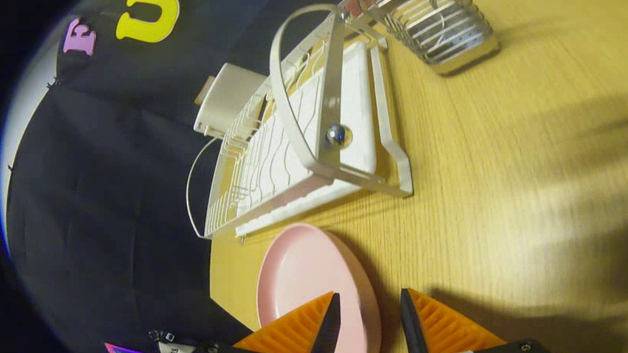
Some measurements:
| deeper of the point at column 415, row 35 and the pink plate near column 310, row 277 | The pink plate near column 310, row 277 |
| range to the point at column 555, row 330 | 5.6 centimetres |
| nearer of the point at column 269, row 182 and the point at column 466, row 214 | The point at column 466, row 214 |
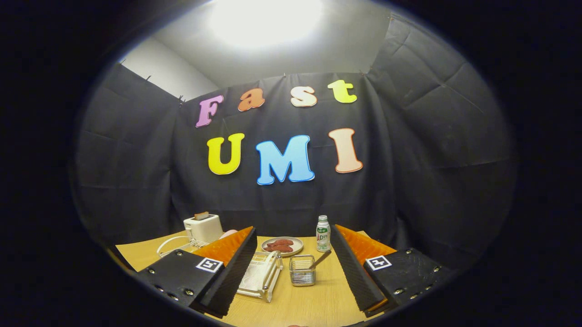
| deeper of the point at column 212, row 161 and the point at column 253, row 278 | The point at column 212, row 161 |
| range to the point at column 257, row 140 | 96.1 centimetres |
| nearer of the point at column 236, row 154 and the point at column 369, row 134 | The point at column 369, row 134 |
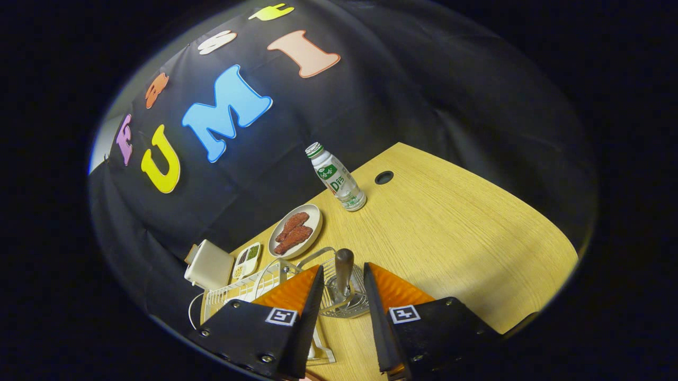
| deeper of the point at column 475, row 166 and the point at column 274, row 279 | The point at column 475, row 166 |
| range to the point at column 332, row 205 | 49.2 centimetres |
